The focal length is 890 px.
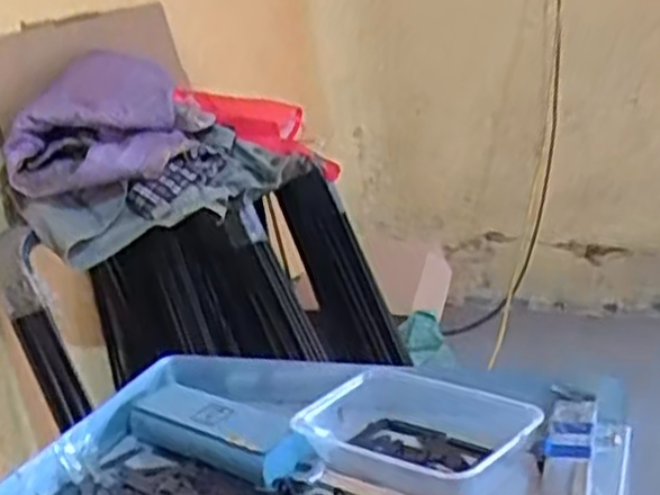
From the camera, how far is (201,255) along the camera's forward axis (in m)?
1.642

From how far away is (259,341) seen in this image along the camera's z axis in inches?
69.61

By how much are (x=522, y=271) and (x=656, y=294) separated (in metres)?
0.424

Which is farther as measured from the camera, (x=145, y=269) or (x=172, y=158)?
(x=145, y=269)

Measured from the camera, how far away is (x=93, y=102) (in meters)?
1.470

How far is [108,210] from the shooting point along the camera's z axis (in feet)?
4.823

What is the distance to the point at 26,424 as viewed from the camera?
5.162ft

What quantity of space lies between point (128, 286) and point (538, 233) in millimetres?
1318

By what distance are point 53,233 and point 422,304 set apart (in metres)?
1.186

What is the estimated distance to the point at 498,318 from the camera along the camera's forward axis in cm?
268.7

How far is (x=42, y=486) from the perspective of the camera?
64.1 centimetres

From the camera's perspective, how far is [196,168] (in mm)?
1505

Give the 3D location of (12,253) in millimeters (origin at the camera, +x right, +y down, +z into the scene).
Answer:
(-510, 10, 1413)

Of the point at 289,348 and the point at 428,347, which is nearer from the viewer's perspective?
the point at 289,348

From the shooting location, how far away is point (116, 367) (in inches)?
73.74

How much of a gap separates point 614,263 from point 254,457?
2389 millimetres

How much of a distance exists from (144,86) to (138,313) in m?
0.495

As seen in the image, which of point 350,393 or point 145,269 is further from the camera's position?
point 145,269

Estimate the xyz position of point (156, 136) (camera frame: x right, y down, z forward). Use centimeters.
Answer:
(-28.8, -18.4, 146.6)

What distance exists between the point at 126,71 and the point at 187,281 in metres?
0.416

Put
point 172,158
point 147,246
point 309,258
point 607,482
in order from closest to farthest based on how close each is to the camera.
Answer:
point 607,482 → point 172,158 → point 147,246 → point 309,258

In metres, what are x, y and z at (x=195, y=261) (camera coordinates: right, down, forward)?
(-0.254, 0.026, 1.661)

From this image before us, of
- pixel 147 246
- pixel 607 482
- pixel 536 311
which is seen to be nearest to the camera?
pixel 607 482
